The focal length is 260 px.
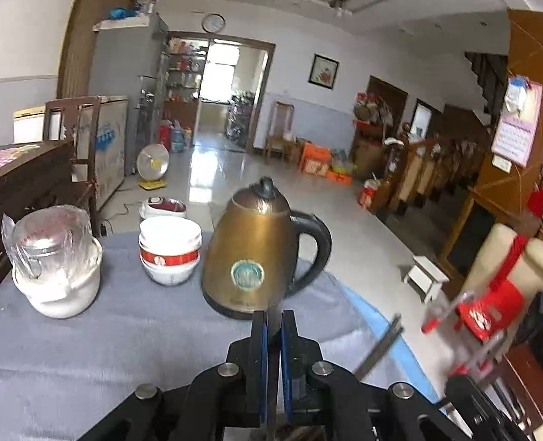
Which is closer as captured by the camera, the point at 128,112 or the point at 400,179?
the point at 128,112

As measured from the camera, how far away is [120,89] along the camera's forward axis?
208.7 centimetres

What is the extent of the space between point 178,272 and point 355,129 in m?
4.84

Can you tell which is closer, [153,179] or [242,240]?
[242,240]

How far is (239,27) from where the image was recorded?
11.235 ft

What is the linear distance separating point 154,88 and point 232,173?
1.53 meters

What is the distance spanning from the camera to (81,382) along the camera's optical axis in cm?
23.9

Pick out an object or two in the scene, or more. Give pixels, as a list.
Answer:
- grey table (55, 367)
- thin utensil (272, 440)

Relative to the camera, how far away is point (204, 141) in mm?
4490

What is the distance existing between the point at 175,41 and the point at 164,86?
941 millimetres

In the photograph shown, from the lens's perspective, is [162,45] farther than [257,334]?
Yes

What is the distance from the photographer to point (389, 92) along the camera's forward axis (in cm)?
428.9

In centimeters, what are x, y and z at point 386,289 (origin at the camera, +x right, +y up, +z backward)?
(82.0, -47.3, -168.6)

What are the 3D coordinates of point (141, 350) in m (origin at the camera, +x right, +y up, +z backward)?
(-0.199, -0.191, -0.325)

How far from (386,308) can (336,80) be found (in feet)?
13.26

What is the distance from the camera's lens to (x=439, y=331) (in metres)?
1.35

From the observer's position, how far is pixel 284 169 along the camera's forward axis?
401.2 cm

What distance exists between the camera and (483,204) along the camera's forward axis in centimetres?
154.2
